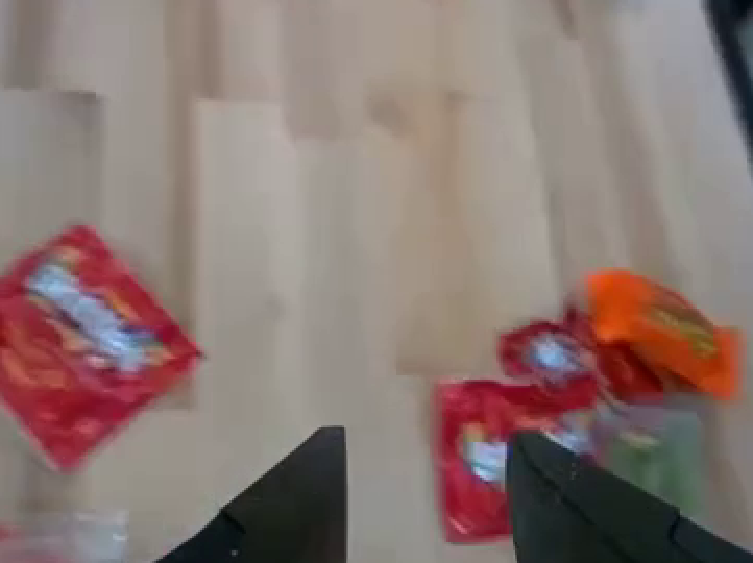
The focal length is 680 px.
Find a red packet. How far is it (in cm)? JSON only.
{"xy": [78, 347], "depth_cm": 27.3}
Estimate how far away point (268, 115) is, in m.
0.33
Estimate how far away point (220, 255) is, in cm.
30.5
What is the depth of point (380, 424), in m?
0.30
